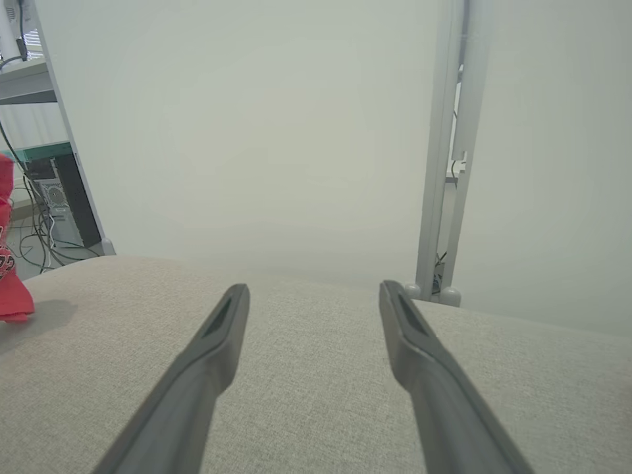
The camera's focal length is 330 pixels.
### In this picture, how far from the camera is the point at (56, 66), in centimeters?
Roughly 83.8 centimeters.

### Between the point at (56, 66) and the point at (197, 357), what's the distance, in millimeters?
It comes to 1104 millimeters.

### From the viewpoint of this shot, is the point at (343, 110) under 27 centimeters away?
no

